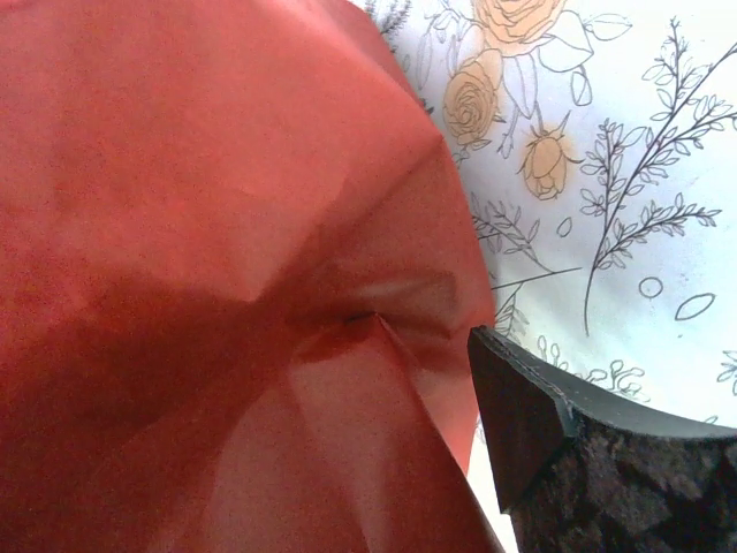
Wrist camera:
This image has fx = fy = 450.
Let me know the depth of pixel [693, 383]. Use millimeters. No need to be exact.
About 120 mm
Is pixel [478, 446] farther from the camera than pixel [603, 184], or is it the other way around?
Pixel [478, 446]
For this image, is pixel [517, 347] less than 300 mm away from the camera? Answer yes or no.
Yes
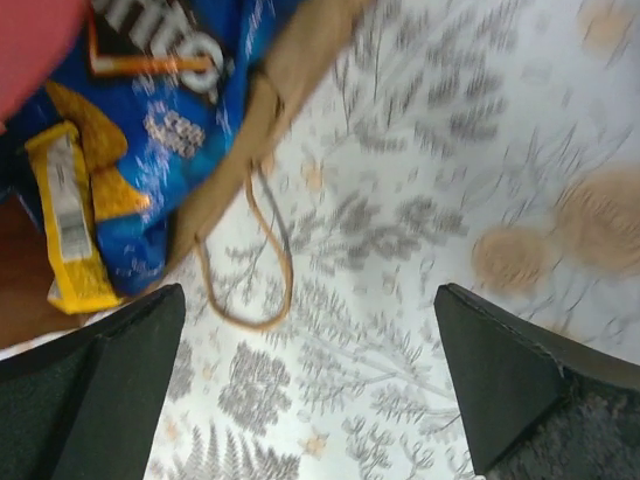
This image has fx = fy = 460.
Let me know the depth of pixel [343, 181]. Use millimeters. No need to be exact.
About 232 mm
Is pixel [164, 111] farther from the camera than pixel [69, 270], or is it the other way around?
Pixel [69, 270]
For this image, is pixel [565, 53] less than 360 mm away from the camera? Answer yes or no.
Yes
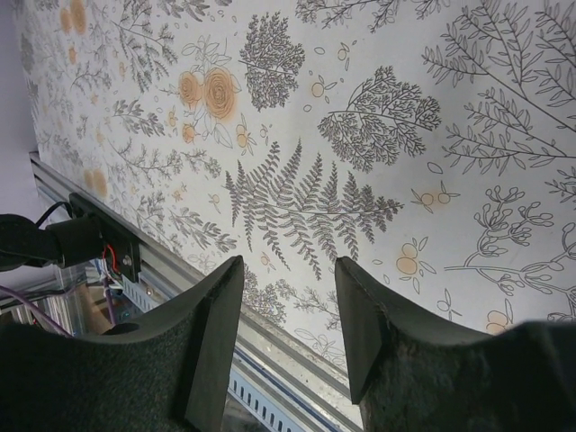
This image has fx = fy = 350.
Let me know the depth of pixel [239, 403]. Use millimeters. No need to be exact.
About 388 mm
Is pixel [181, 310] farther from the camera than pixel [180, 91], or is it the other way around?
Pixel [180, 91]
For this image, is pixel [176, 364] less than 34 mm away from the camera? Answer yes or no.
No
